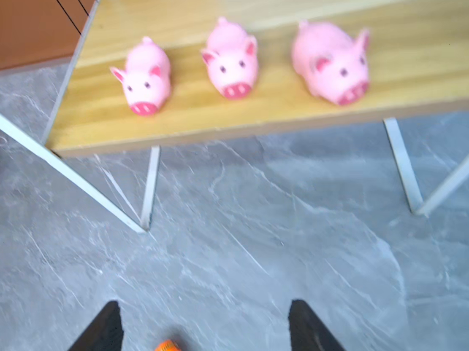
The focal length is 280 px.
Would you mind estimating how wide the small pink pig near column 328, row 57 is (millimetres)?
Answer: 38mm
